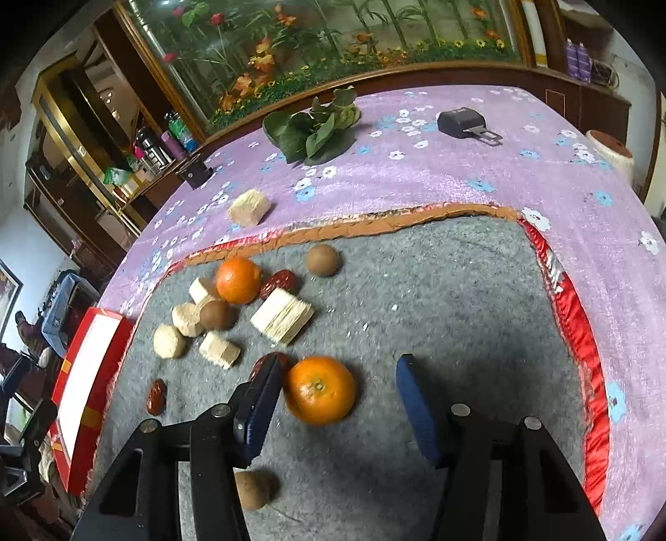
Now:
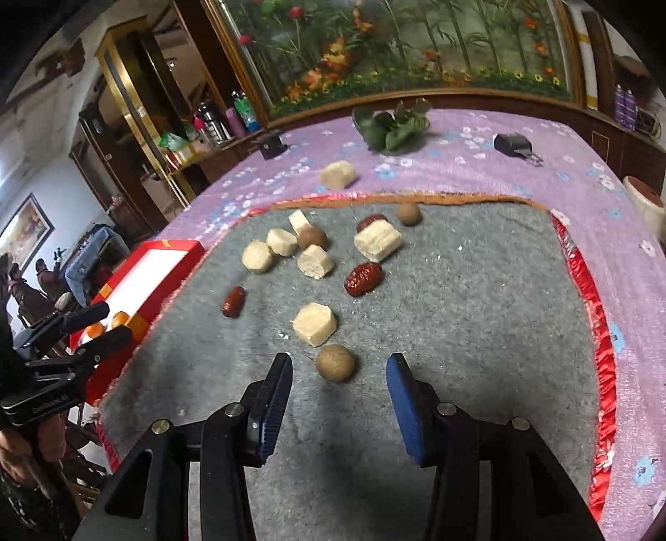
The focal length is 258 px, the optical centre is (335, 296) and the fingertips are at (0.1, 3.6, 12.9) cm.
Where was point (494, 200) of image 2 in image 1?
[441, 217]
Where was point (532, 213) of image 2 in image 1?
[498, 228]
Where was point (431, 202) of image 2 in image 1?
[355, 233]
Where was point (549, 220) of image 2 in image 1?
[523, 235]
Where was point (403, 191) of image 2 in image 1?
[319, 221]
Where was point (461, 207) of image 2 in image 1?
[396, 234]
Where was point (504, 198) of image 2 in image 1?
[456, 211]
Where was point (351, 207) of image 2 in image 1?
[260, 255]
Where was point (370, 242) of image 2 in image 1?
[268, 327]
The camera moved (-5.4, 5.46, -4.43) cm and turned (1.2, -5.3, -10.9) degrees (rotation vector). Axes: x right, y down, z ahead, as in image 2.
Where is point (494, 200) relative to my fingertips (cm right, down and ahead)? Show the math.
Match in image 1: (441, 217)
Lens distortion: too large to triangulate
Depth ≈ 19.3 cm
Right of the camera ≈ 14.7 cm
Down from the camera ≈ -8.9 cm
From the fingertips = (right, down, depth) − fingertips = (14.7, -8.9, 19.3) − (0.1, 3.6, 12.9) = (14.6, -12.5, 6.4) cm
Between the fingers? no
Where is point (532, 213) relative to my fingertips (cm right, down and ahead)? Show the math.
Match in image 1: (498, 228)
Lens distortion: too large to triangulate
Depth ≈ 17.0 cm
Right of the camera ≈ 17.6 cm
Down from the camera ≈ -7.4 cm
From the fingertips = (right, down, depth) − fingertips = (17.6, -7.4, 17.0) − (0.1, 3.6, 12.9) = (17.5, -11.0, 4.1) cm
Between the fingers? no
